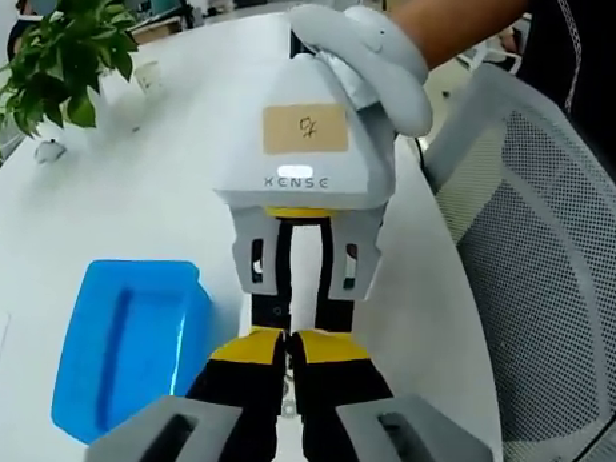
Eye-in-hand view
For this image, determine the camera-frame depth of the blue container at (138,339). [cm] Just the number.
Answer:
21.4
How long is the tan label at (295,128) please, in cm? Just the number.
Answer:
2.5
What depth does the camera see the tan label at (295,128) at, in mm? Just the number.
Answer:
84
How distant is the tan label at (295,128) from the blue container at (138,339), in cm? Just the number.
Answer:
24.5
